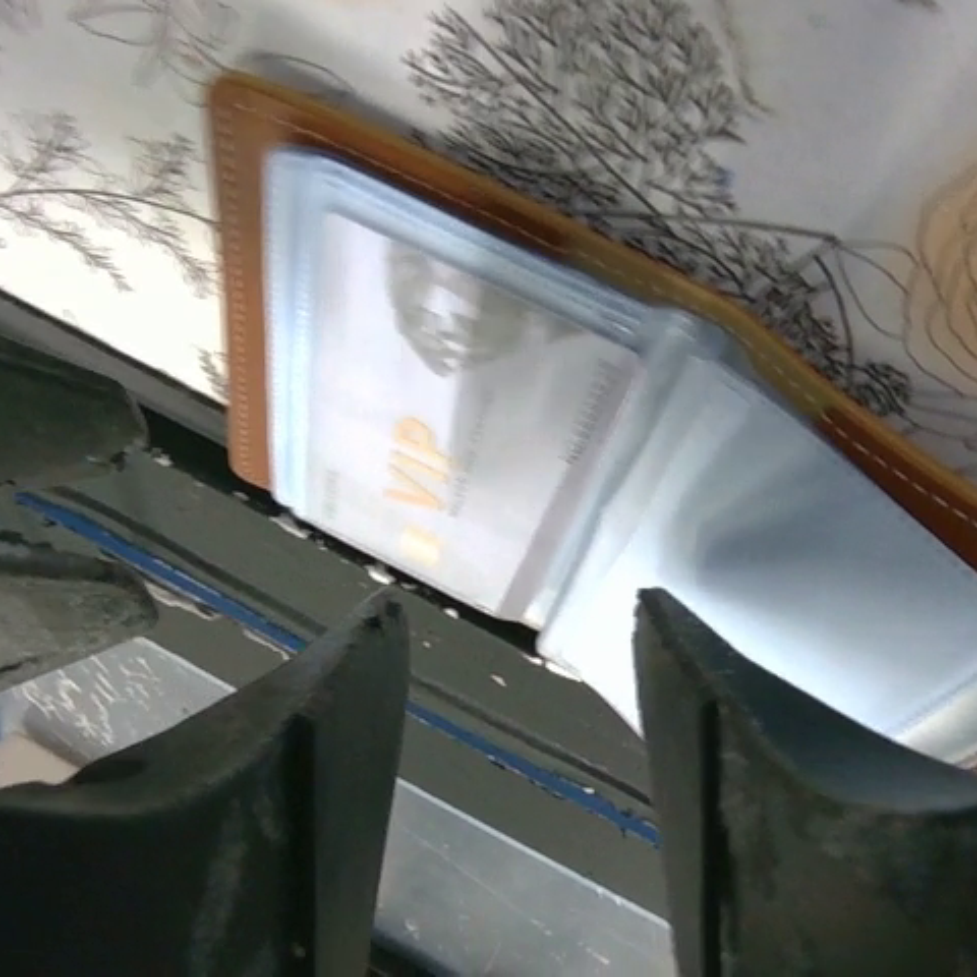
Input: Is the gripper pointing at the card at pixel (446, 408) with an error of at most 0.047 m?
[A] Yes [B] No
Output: [A] Yes
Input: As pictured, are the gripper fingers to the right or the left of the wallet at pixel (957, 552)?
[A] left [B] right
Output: [A] left
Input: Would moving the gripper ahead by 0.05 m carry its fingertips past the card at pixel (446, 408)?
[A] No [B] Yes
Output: [B] Yes
